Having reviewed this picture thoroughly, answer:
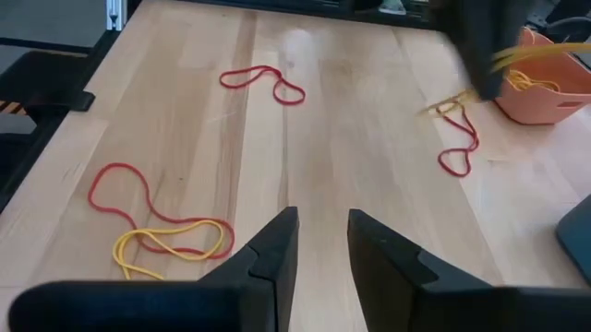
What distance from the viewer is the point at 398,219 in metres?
0.282

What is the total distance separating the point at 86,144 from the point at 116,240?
115mm

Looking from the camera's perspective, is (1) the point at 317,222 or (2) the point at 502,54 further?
(1) the point at 317,222

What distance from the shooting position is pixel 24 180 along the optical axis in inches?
10.10

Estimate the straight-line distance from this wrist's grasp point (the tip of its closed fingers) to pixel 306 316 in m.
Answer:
0.143

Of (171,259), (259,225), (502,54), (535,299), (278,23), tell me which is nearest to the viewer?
(535,299)

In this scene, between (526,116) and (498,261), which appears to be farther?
(526,116)

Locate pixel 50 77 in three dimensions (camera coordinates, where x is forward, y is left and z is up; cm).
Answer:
(151.9, 126.7, 46.1)

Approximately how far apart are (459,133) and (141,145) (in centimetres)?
36.6

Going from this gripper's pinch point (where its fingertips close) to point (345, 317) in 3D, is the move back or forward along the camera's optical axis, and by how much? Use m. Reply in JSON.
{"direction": "forward", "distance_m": 0.113}

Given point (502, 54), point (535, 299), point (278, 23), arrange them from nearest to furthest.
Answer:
1. point (535, 299)
2. point (502, 54)
3. point (278, 23)

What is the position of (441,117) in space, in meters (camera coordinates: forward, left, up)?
(0.389, -0.188, 0.066)

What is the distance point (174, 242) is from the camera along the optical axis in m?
0.241

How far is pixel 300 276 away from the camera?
0.778 ft

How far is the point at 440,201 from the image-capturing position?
303mm

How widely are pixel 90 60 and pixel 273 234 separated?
409 mm

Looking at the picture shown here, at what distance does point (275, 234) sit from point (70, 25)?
2421 mm

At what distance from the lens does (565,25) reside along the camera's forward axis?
547mm

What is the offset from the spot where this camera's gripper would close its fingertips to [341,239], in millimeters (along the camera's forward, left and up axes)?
(152, -27, -44)

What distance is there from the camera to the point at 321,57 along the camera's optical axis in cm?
44.0

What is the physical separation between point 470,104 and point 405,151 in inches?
6.15

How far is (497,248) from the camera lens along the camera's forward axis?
0.908 ft

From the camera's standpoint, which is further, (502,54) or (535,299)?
(502,54)

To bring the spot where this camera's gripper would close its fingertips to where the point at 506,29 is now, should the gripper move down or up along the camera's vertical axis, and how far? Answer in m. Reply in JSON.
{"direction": "up", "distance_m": 0.104}

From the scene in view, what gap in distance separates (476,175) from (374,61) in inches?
8.87

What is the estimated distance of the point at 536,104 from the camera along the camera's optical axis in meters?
0.373

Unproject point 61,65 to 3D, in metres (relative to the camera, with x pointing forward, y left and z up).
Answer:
(1.590, 1.268, 0.552)
